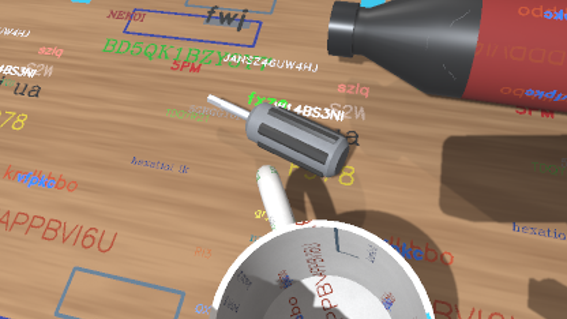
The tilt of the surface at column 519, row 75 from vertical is 25°.
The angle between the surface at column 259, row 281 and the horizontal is 87°.
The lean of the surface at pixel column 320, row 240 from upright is 1°.
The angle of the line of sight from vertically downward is 26°.
